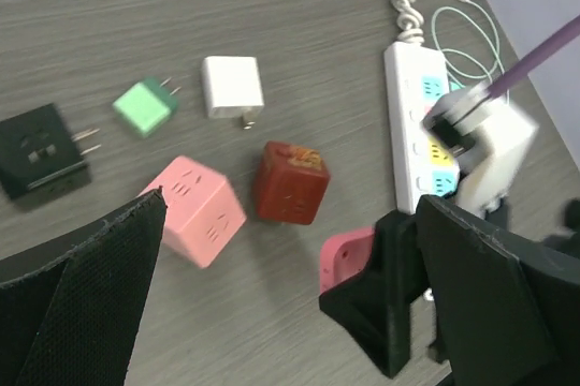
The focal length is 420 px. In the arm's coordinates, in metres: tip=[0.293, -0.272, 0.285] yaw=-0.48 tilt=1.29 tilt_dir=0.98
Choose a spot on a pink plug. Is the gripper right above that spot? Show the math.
Pink plug: pixel (206, 216)
Going straight down, the gripper lands at: (185, 277)
Offset right in the image ~ 0.002 m
Offset up in the image ~ 0.040 m
Image right, in the arm's axes = (cos(yaw), sin(yaw)) = (cos(-0.48), sin(-0.48)) = (0.887, -0.462)
Image up, in the arm's axes = (-sin(yaw), cos(yaw)) = (0.462, 0.887)
Move = offset right * image right + offset up * image up = 0.002 * (0.887, -0.462) + 0.040 * (0.462, 0.887) = (0.020, 0.035) m
Goal = tip + move = (0.293, -0.272) + (0.020, 0.035) = (0.313, -0.237) m
Length of the move = sqrt(0.020**2 + 0.035**2) = 0.040 m
Lined up (within 0.02 m)? 0.040 >= 0.02, so no
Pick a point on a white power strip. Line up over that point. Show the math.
White power strip: pixel (416, 68)
Going straight down, the gripper lands at: (185, 277)
Offset right in the image ~ 0.250 m
Offset up in the image ~ 0.259 m
Image right, in the arm's axes = (cos(yaw), sin(yaw)) = (cos(-0.48), sin(-0.48)) = (0.887, -0.462)
Image up, in the arm's axes = (-sin(yaw), cos(yaw)) = (0.462, 0.887)
Move = offset right * image right + offset up * image up = 0.250 * (0.887, -0.462) + 0.259 * (0.462, 0.887) = (0.341, 0.114) m
Goal = tip + move = (0.293, -0.272) + (0.341, 0.114) = (0.634, -0.158) m
Length of the move = sqrt(0.341**2 + 0.114**2) = 0.360 m
Lined up to begin with (within 0.02 m)? 0.360 >= 0.02, so no
